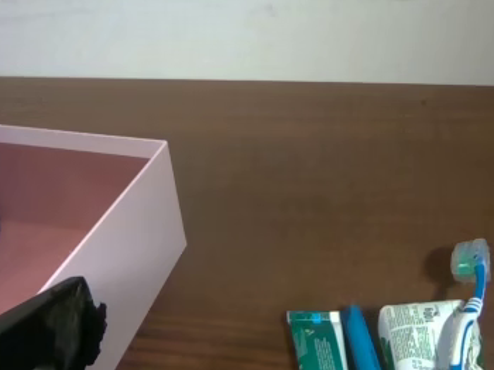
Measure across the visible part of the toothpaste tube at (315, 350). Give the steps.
Actual span ≈ 2.7 cm
Opposite edges: (296, 353), (343, 346)
Apparent span = √((343 − 296)² + (353 − 346)²) = 48 px
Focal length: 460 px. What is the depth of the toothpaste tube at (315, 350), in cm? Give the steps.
Depth = focal length × actual span ÷ apparent span = 460 × 2.7 ÷ 48 = 25.9 cm
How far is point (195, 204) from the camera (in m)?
0.40
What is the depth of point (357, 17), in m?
0.59
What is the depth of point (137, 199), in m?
0.27
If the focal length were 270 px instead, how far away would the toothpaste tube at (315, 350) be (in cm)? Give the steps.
Depth = focal length × actual span ÷ apparent span = 270 × 2.7 ÷ 48 = 15.2 cm
